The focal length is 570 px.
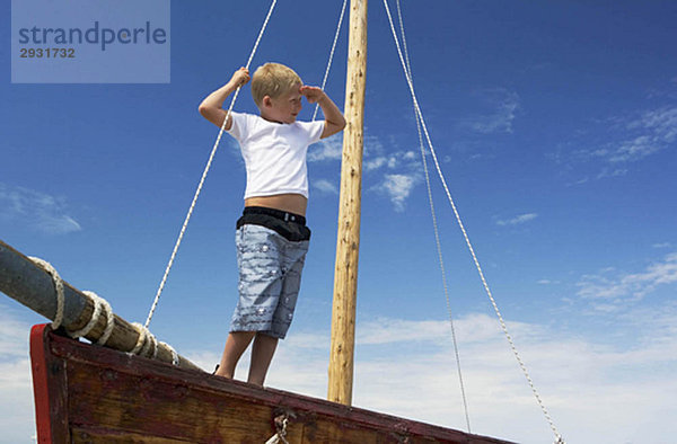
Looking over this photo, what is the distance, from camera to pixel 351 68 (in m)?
6.75

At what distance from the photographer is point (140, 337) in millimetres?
2477

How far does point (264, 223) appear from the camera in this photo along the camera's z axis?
10.6 ft

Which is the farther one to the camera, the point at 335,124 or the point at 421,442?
the point at 335,124

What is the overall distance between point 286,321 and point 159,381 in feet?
3.40

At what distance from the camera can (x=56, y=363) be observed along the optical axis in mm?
2100

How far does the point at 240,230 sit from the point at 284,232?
28cm

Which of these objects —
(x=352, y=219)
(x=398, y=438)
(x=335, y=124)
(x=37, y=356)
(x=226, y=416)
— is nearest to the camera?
(x=37, y=356)

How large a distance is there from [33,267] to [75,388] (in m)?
0.49

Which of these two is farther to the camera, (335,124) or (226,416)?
(335,124)

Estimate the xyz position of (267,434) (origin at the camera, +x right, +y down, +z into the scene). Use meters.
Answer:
(-0.33, 0.99, 2.65)

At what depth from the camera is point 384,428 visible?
3000mm

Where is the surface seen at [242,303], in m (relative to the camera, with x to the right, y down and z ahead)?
(-0.53, 0.45, 3.16)

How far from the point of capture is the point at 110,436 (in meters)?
2.24

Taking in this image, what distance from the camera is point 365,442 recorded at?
2.93m

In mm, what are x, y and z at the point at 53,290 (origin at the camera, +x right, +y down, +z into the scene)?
(-1025, 246, 2057)

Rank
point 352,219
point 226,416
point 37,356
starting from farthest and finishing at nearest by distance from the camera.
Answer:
point 352,219 > point 226,416 > point 37,356

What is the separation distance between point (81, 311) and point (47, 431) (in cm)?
44

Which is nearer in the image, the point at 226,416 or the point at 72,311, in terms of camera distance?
the point at 72,311

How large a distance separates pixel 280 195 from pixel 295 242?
298mm

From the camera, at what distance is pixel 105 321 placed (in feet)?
7.38

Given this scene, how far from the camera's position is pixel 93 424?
86.8 inches

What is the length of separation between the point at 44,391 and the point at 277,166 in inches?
71.2
